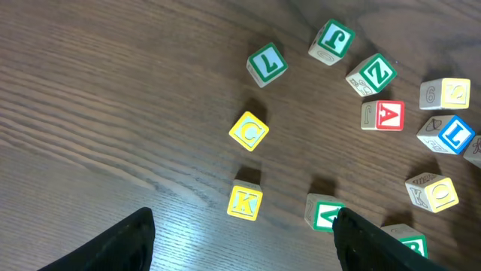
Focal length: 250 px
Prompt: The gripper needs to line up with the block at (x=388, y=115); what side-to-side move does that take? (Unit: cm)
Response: right 14.9 cm

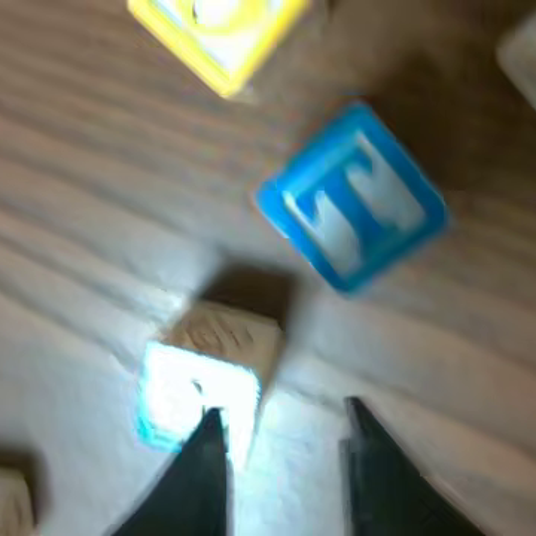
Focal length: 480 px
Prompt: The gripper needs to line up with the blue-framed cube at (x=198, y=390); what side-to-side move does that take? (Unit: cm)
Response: left 1.8 cm

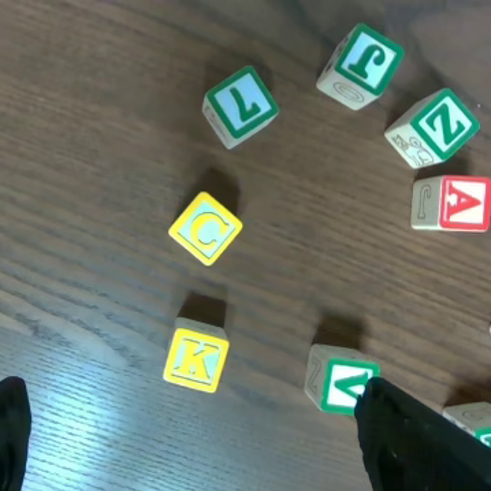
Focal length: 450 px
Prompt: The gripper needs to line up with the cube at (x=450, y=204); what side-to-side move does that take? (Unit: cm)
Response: right 14.4 cm

